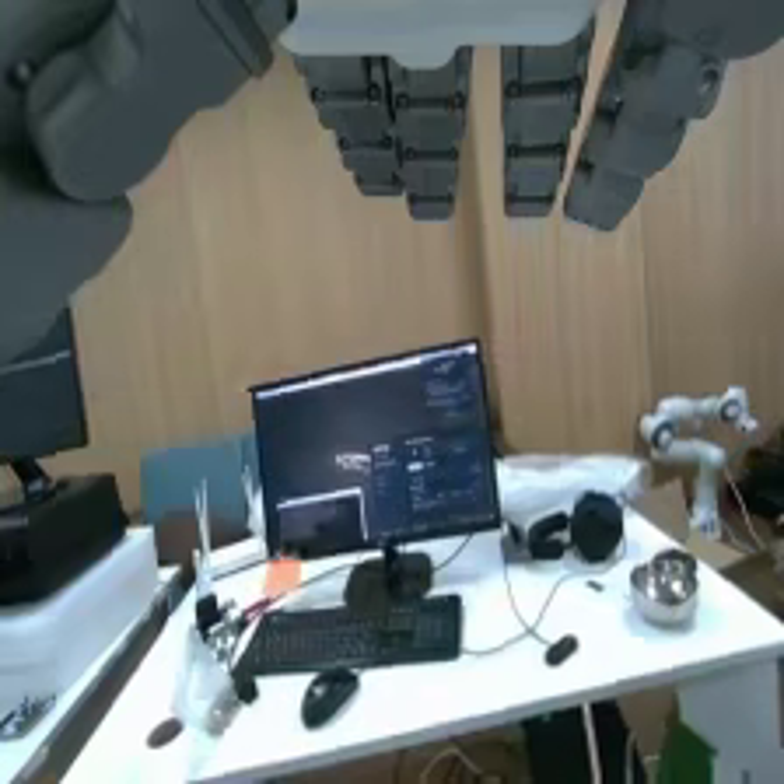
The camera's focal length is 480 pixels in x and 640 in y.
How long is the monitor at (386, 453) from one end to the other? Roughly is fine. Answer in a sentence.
Measured end to end, the monitor at (386, 453) is approximately 54 cm.
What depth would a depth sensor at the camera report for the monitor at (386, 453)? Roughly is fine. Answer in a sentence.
The camera is separated from the monitor at (386, 453) by 111 cm.
